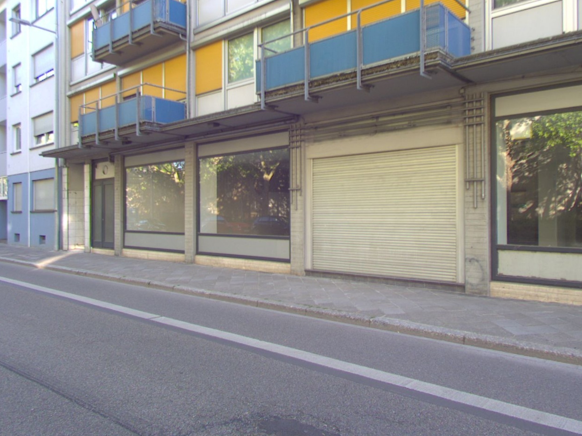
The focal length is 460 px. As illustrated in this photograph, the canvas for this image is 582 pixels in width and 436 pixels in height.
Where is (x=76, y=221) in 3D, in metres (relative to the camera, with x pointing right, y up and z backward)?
(-8.61, -0.16, -18.51)

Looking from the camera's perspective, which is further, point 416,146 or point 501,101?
point 416,146

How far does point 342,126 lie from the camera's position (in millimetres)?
9872

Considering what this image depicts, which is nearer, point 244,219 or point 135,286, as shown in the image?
point 135,286

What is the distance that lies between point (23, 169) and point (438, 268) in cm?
1999

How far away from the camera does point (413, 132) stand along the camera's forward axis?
877 centimetres

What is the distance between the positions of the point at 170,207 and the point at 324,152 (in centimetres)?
874

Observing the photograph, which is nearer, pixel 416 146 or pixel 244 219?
pixel 416 146

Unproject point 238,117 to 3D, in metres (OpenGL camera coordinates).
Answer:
(-1.20, 2.25, -10.58)

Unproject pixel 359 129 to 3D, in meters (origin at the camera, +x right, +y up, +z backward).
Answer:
(1.41, 1.77, -9.53)

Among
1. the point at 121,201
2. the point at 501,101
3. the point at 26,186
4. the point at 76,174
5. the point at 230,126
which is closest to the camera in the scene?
the point at 501,101

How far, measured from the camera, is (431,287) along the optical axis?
28.1 feet

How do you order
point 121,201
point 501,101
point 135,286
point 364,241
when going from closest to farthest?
point 501,101 → point 364,241 → point 135,286 → point 121,201

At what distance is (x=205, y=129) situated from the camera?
39.5 feet

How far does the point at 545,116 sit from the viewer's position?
762 centimetres

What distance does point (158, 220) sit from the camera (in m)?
16.7

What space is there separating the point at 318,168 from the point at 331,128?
90cm

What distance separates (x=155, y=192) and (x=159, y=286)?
287 inches

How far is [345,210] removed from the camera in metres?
9.82

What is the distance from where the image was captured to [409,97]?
8.73m

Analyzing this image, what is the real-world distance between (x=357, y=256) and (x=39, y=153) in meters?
16.6

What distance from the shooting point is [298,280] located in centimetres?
1011

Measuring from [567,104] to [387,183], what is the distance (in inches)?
128
